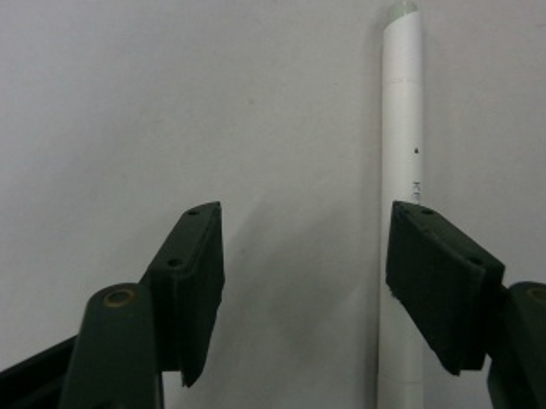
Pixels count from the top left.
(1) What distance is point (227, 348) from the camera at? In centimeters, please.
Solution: 12.0
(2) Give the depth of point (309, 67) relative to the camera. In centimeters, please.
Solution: 13.5
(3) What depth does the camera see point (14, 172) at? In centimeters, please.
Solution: 13.3
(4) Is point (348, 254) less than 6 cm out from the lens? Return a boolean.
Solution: False
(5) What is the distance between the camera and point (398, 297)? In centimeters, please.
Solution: 9.1
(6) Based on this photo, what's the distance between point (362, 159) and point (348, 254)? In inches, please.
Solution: 1.3
